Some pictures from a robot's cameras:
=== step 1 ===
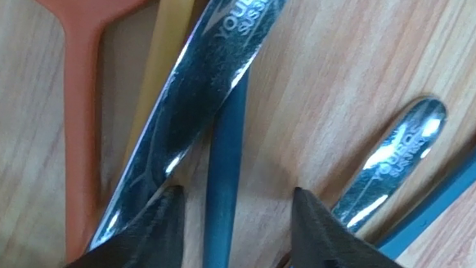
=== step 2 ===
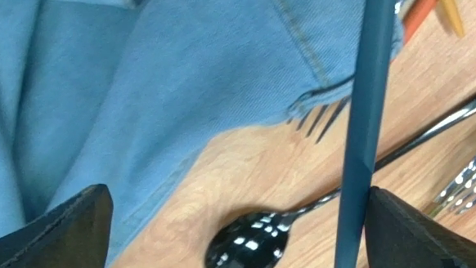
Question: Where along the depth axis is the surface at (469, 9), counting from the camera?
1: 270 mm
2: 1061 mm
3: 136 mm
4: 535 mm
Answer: 1

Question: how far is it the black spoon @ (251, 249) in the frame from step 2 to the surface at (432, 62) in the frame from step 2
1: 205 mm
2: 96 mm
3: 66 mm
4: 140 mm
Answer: 4

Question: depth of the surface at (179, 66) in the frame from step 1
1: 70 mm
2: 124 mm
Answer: 2

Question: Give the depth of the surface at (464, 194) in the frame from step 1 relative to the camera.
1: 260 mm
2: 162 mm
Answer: 2

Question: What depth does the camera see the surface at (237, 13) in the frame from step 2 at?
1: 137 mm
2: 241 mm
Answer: 2

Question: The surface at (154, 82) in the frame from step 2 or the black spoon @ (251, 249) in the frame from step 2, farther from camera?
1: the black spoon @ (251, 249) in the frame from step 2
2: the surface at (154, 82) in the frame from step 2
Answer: 1

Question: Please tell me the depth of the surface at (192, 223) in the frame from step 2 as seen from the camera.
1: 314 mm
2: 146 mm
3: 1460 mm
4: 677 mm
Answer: 1

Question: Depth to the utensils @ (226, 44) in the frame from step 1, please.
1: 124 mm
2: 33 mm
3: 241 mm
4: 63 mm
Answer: 1

